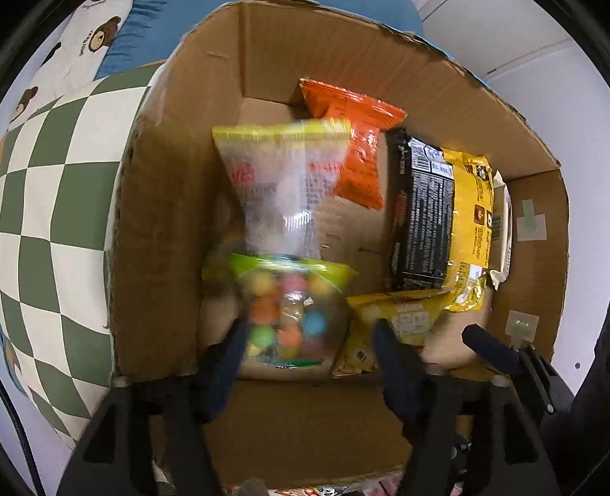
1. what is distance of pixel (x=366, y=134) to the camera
14.3 centimeters
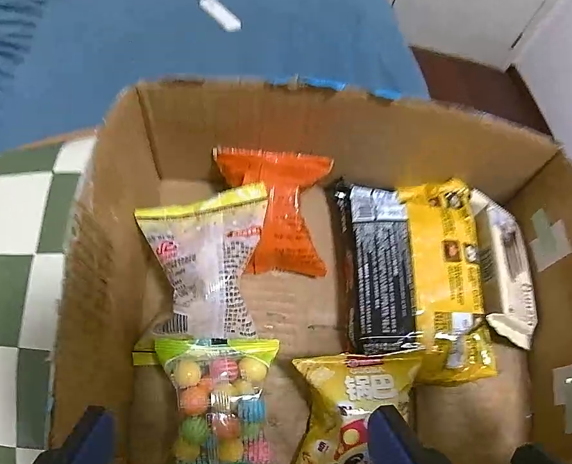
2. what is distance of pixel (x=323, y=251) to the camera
29.6 centimeters
